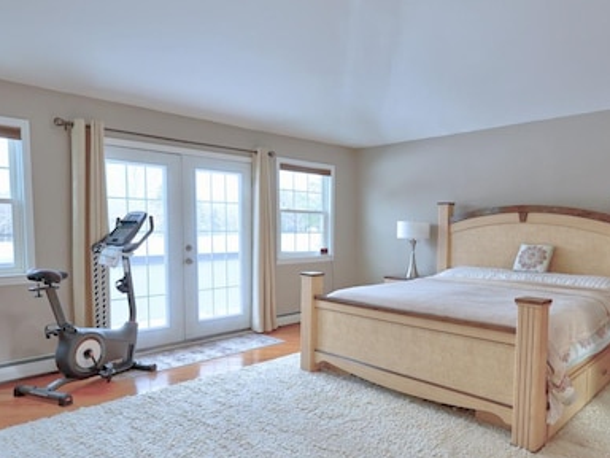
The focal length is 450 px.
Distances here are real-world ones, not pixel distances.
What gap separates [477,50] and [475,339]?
2.30 metres

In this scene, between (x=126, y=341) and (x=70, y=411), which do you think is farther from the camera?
(x=126, y=341)

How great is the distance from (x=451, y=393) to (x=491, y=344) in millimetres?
454

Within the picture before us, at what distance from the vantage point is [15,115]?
3.82 m

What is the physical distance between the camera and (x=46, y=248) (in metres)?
3.95

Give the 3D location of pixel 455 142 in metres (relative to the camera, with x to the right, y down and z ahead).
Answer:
(1.77, -1.00, 5.26)

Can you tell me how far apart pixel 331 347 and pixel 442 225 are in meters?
2.33

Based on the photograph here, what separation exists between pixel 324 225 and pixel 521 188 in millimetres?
2513

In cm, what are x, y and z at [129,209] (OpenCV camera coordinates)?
(-163, -17, 444)

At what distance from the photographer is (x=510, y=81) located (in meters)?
3.93

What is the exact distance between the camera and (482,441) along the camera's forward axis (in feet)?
8.07

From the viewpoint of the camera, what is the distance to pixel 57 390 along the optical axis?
350 centimetres

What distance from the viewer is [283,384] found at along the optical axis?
3.46m

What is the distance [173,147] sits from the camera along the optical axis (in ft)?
15.4

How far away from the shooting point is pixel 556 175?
4419mm

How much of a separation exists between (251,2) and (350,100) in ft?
5.81

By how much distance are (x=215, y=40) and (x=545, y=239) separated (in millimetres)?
3500

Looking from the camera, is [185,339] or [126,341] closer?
[126,341]

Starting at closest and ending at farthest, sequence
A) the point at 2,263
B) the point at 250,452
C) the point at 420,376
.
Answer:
the point at 250,452, the point at 420,376, the point at 2,263

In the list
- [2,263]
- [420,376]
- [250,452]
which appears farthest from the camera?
[2,263]

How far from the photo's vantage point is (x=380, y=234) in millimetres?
6102

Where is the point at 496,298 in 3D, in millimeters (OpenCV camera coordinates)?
(1479, 536, 3357)

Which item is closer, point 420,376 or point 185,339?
point 420,376
